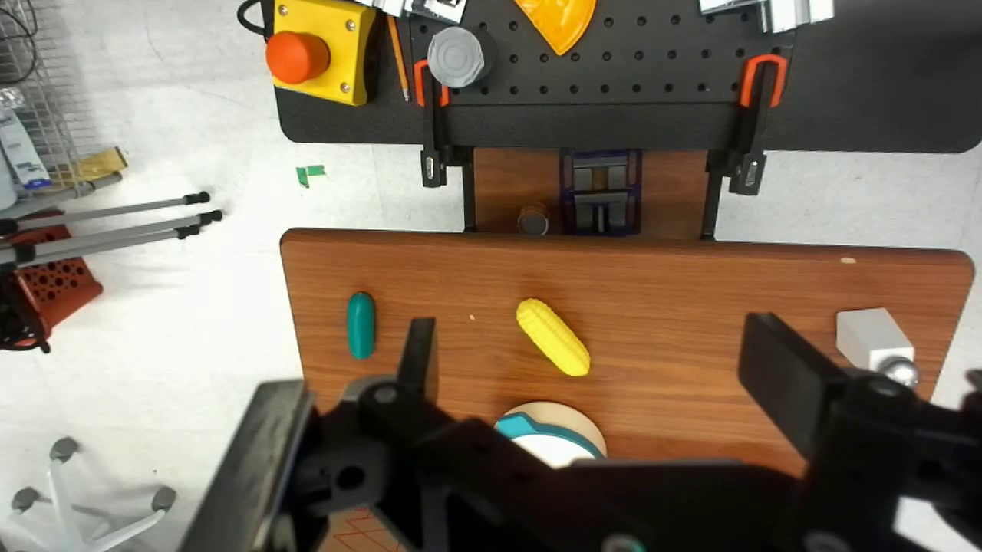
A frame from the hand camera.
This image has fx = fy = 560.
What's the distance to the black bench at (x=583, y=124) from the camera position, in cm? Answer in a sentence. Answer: The black bench at (x=583, y=124) lies at roughly 50.0 centimetres from the camera.
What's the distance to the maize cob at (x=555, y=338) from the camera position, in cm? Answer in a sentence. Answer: The maize cob at (x=555, y=338) lies at roughly 50.0 centimetres from the camera.
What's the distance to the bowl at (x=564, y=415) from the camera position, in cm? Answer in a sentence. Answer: The bowl at (x=564, y=415) lies at roughly 55.3 centimetres from the camera.
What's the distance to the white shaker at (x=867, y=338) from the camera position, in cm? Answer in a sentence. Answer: The white shaker at (x=867, y=338) lies at roughly 44.3 centimetres from the camera.
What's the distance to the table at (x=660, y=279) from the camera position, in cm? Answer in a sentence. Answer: The table at (x=660, y=279) lies at roughly 49.8 centimetres from the camera.
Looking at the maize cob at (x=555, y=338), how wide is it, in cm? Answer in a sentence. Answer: Measured across, the maize cob at (x=555, y=338) comes to 3.4 centimetres.
